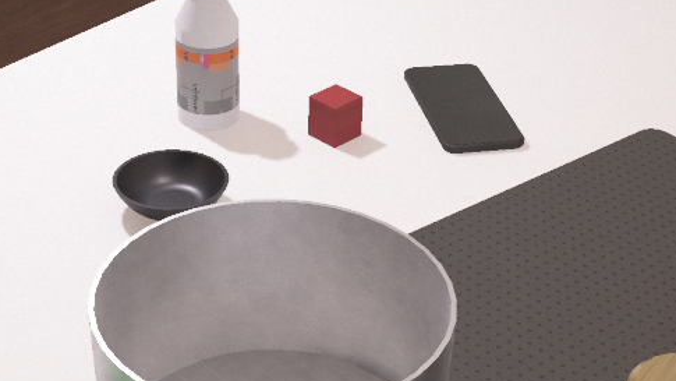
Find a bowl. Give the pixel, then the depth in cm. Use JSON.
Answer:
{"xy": [169, 182], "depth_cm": 105.7}

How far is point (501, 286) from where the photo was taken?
0.96m

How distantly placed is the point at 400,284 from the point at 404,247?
2.6cm

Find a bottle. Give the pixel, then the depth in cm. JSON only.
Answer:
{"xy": [206, 55], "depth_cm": 110.2}

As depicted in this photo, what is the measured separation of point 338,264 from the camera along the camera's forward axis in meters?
0.85

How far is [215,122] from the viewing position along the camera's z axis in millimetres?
1135

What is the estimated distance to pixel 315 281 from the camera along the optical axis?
2.817 feet

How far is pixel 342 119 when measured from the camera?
1.11 metres

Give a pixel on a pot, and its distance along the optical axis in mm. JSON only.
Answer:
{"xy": [289, 348], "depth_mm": 888}

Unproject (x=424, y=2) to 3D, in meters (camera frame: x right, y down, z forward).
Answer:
(0.086, -0.186, 1.375)

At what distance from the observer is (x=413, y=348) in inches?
32.62

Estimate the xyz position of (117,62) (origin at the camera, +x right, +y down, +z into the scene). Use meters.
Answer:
(-0.196, -0.114, 1.239)

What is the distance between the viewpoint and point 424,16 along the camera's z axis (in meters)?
1.35

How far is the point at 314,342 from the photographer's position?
34.73 inches
